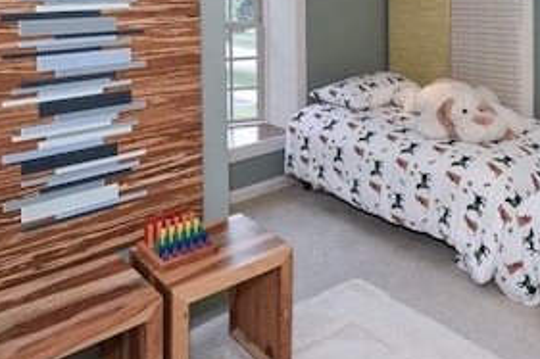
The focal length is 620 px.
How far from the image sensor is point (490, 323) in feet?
8.70

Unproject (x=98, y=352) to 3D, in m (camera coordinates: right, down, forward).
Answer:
(-0.60, 0.60, 2.37)

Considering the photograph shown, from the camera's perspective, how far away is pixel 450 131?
3.40 metres

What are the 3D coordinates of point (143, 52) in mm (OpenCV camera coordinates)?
(-456, -467, 2272)

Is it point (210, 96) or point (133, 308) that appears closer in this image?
point (133, 308)

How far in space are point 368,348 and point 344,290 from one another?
0.49 meters

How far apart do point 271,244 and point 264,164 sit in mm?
2160

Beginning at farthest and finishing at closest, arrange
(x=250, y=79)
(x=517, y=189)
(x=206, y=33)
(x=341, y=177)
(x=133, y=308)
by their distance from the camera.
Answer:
(x=250, y=79), (x=341, y=177), (x=517, y=189), (x=206, y=33), (x=133, y=308)

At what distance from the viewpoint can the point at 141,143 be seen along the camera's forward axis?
2.33 m

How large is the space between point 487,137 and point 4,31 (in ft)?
7.96

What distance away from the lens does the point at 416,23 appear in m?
4.59

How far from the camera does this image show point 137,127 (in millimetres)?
2306

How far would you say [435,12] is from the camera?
4.44 metres

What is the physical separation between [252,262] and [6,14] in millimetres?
1108

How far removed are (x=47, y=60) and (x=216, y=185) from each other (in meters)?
0.85

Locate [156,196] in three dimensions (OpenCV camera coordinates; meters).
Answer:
(-0.42, 0.06, 2.42)

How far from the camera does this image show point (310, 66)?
4.44m

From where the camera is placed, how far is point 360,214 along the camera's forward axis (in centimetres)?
395

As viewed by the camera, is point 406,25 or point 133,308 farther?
point 406,25

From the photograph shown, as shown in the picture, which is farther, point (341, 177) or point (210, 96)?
point (341, 177)

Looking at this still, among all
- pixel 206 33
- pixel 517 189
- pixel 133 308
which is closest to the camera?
pixel 133 308

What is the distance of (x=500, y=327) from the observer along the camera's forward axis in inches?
103

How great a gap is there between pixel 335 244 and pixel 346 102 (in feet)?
3.60
